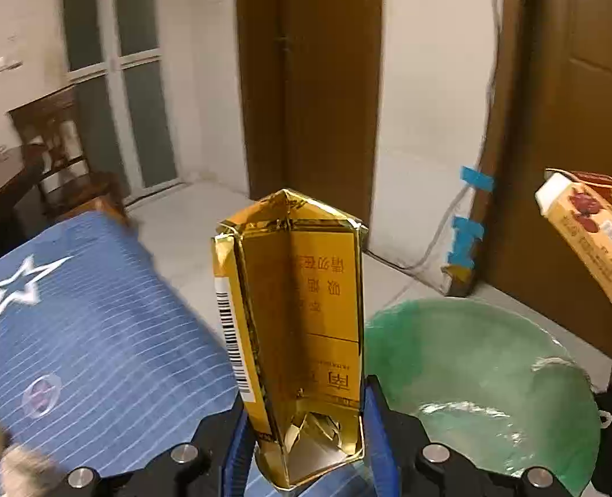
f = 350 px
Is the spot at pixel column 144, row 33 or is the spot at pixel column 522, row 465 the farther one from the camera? spot at pixel column 144, row 33
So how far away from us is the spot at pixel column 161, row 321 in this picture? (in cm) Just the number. 28.3
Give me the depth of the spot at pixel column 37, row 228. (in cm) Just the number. 146.3
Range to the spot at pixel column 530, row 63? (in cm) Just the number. 90.0
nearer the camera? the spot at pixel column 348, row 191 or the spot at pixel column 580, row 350 spot at pixel column 580, row 350
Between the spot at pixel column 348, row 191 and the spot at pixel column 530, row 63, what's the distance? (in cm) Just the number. 116.0
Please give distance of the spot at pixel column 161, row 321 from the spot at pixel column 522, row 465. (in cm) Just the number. 34.4
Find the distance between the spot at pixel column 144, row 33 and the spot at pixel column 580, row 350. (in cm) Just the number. 278.8
